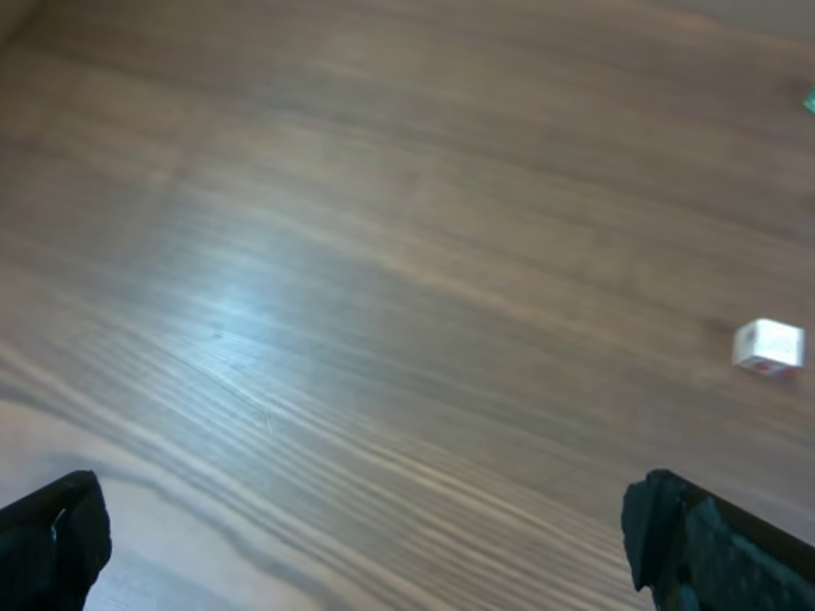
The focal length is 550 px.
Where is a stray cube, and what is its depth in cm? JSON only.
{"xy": [768, 350], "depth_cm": 39.3}
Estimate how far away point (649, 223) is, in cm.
47.0
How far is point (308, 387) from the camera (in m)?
0.430
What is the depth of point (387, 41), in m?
0.561
